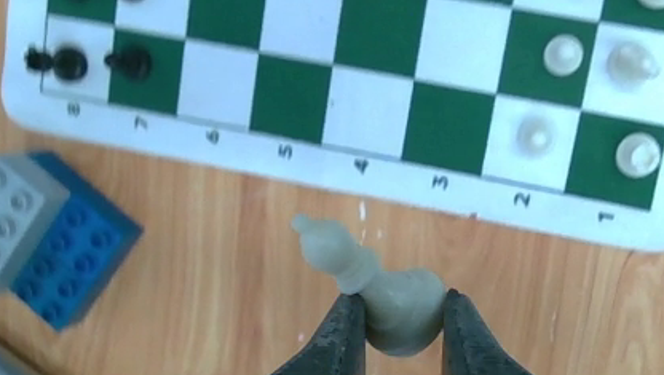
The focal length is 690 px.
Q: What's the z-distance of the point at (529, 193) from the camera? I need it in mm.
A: 298 mm.
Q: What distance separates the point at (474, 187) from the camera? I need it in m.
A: 0.305 m.
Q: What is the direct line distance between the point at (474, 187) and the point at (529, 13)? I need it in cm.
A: 7.8 cm.
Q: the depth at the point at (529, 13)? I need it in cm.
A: 29.1 cm.
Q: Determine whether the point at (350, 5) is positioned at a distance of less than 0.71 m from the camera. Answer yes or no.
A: Yes.
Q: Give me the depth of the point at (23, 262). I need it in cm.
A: 35.0 cm.
